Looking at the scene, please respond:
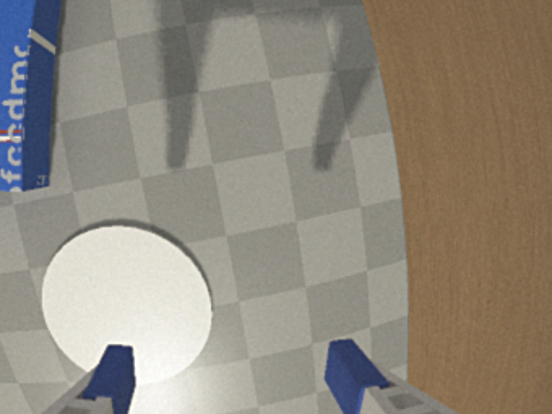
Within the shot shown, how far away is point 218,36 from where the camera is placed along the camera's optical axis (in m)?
0.17

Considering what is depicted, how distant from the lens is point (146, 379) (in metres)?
0.18

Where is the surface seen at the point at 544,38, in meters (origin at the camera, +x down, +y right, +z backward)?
(-0.614, 1.079, -1.071)

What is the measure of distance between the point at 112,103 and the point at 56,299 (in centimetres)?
10.7

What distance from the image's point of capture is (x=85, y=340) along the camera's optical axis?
0.555 feet

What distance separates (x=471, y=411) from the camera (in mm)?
1211

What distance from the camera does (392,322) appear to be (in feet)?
0.68

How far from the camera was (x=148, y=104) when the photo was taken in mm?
165

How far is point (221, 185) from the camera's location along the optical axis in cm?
17.7

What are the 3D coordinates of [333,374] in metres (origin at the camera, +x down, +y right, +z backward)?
(0.051, 0.019, -0.106)

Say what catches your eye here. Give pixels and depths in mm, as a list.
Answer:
- coaster (127, 301): 171 mm

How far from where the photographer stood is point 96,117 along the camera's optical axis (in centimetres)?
16.0
